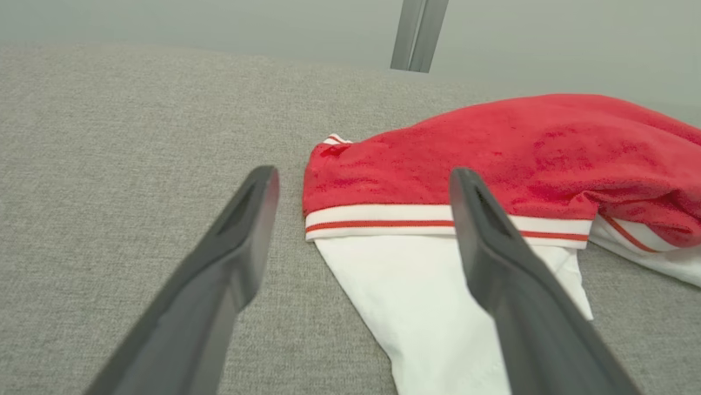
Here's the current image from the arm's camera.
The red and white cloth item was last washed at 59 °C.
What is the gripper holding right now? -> Nothing, it's open and empty.
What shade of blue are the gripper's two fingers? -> They're not blue, they're grey.
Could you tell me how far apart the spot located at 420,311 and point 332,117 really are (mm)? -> 183 mm
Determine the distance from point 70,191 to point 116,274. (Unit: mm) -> 71 mm
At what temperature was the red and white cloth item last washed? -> 59 °C
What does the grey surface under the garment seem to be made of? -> It seems to be covered in a woven fabric.
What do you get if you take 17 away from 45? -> Taking 17 away from 45 leaves 28.
